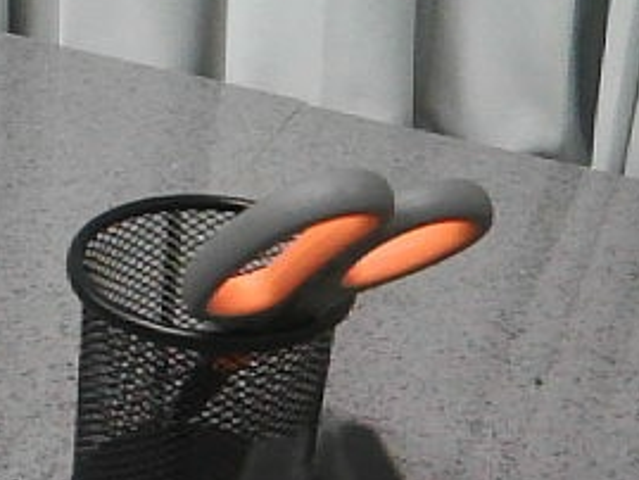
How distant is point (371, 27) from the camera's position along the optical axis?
724 mm

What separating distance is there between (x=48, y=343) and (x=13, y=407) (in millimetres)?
44

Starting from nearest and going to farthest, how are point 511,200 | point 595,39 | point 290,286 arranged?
point 290,286, point 511,200, point 595,39

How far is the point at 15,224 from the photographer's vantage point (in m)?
0.561

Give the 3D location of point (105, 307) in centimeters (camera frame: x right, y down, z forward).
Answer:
(-6.1, 1.9, 33.0)

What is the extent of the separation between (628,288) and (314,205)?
14.11 inches

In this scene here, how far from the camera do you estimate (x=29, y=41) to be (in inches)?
30.72

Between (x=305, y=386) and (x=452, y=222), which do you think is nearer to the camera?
(x=452, y=222)

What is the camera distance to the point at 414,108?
30.33 inches

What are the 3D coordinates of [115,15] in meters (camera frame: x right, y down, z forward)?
(-0.135, -0.149, 0.766)

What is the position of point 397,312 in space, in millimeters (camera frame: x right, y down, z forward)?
(36, 33, 537)

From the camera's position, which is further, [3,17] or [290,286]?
[3,17]

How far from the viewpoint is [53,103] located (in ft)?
2.269

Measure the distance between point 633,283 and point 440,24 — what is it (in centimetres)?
24.2

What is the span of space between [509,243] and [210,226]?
0.255 m

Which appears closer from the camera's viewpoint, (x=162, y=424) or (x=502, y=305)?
(x=162, y=424)

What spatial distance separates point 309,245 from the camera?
0.286m

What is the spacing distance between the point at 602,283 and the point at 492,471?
6.97 inches

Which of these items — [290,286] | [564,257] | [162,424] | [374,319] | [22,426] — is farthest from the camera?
[564,257]

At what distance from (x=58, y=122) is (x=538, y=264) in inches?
11.18

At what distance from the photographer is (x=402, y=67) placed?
74.4cm

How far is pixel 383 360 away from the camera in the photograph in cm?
50.2

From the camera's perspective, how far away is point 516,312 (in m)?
0.551
